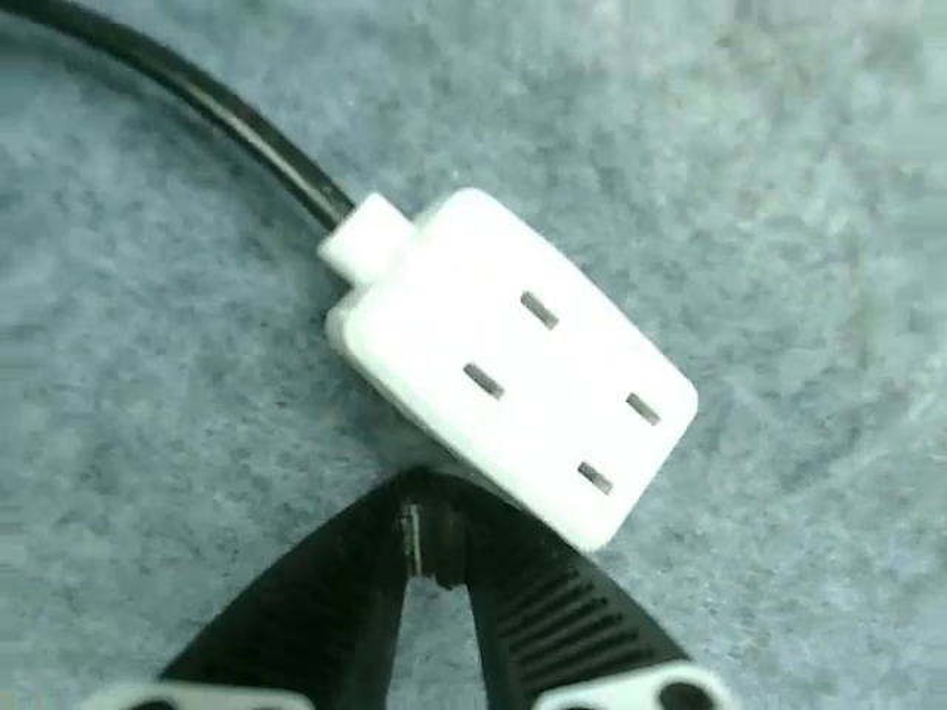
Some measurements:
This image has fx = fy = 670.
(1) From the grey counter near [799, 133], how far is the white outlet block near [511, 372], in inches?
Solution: 2.2
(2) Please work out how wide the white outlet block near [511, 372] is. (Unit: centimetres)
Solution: 2.8
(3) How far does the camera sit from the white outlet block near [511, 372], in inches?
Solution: 3.3
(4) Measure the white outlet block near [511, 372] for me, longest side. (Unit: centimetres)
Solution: 5.2
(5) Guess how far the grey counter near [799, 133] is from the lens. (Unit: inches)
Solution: 3.8
